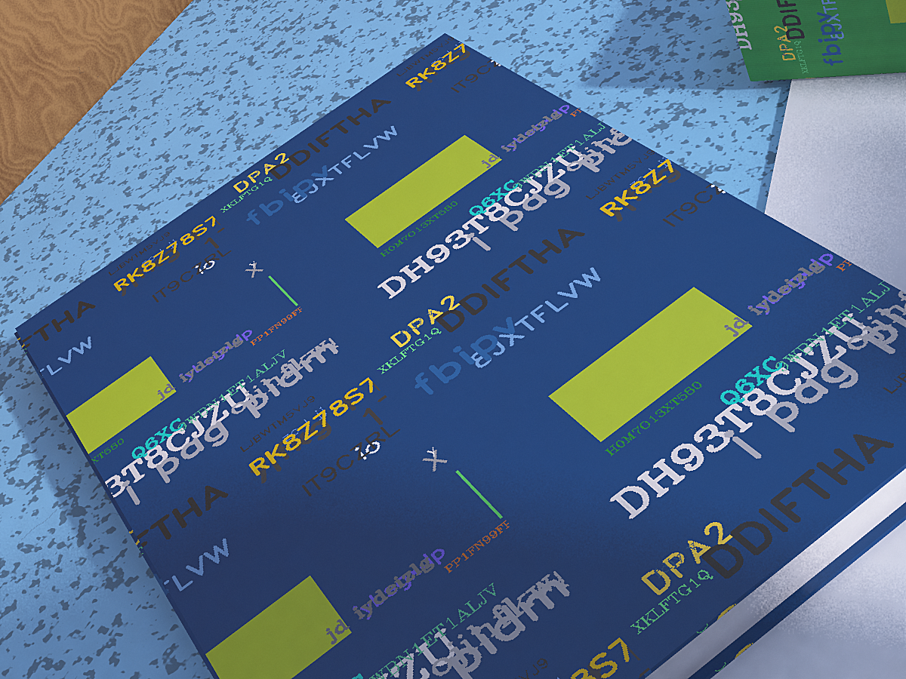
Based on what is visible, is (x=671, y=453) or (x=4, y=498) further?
(x=4, y=498)

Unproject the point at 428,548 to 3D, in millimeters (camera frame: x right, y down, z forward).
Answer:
(-4, 37, 259)

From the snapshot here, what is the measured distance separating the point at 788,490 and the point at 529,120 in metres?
0.137

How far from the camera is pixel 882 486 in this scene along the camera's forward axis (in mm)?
232

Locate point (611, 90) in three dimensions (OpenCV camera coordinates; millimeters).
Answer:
(40, -63, 365)

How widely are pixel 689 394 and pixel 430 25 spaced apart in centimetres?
20.1

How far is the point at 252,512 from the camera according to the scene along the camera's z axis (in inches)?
11.16

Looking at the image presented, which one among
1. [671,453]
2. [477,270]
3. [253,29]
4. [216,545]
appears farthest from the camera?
[253,29]

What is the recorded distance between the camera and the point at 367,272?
32.6 centimetres

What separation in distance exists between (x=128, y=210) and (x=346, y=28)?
0.292 ft

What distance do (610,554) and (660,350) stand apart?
0.047 m

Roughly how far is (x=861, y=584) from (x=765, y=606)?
0.052 ft

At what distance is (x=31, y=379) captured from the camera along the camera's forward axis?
374 millimetres

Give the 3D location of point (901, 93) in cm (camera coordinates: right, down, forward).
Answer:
(9.8, -5.4, 31.8)

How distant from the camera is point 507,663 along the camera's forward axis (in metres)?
0.234

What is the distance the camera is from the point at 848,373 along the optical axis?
0.820ft

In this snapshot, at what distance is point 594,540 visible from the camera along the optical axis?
9.66 inches

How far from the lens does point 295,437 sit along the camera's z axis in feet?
0.967

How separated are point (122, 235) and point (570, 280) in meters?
0.163

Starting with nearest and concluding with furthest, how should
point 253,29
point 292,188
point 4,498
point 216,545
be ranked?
point 216,545 < point 4,498 < point 292,188 < point 253,29

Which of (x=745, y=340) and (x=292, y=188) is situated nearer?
(x=745, y=340)

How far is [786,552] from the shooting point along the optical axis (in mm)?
229

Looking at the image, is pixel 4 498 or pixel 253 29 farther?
pixel 253 29
